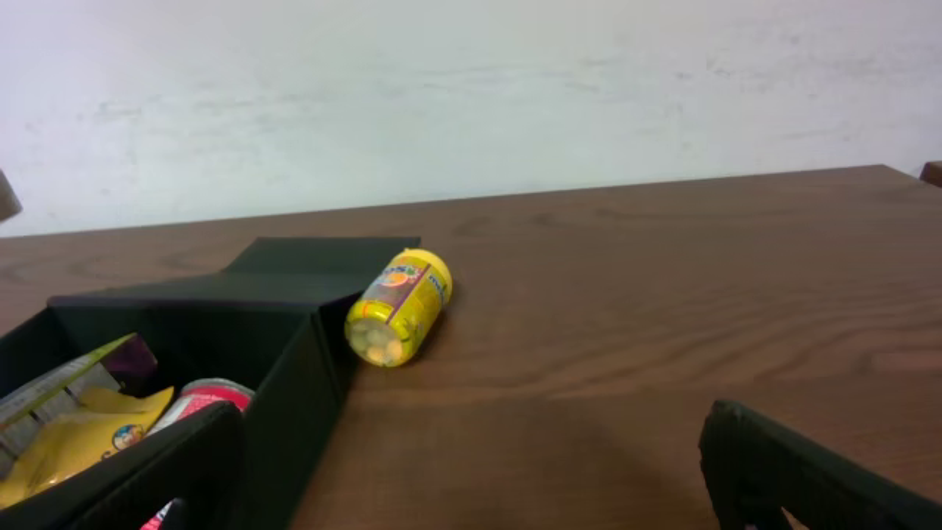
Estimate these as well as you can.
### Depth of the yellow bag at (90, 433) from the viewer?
about 230 mm

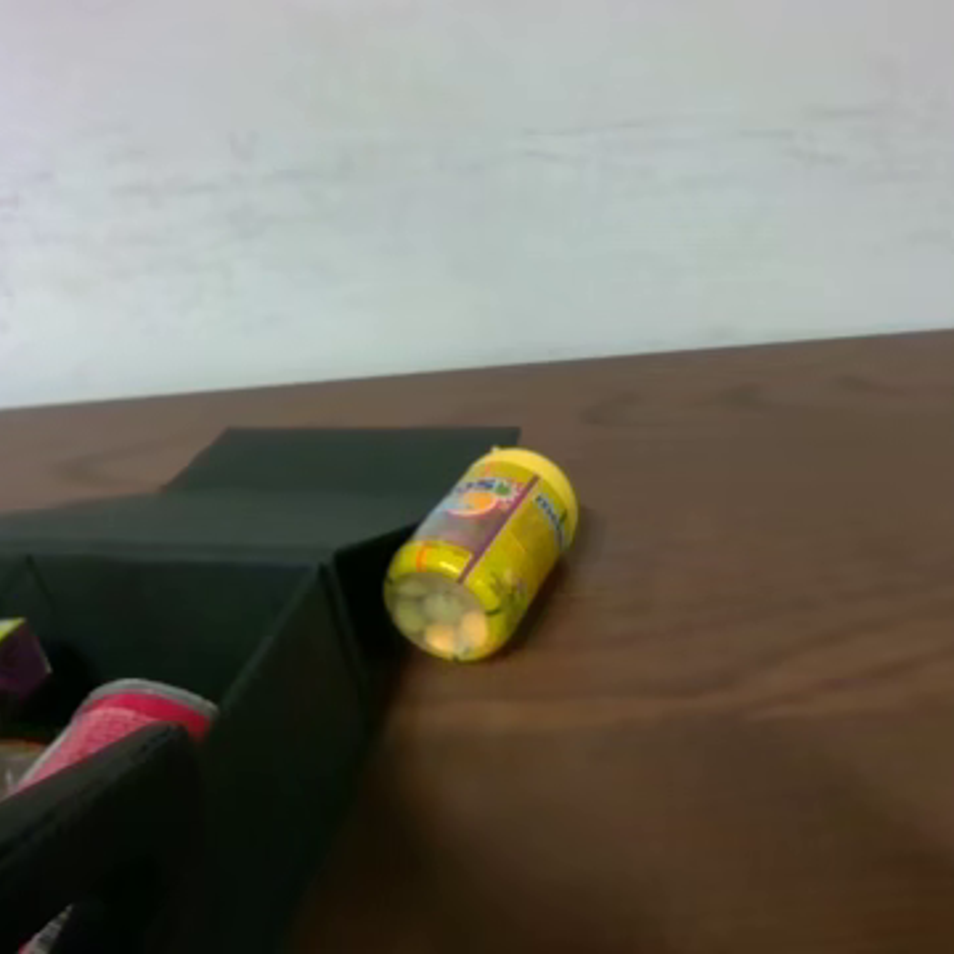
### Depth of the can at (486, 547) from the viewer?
about 342 mm

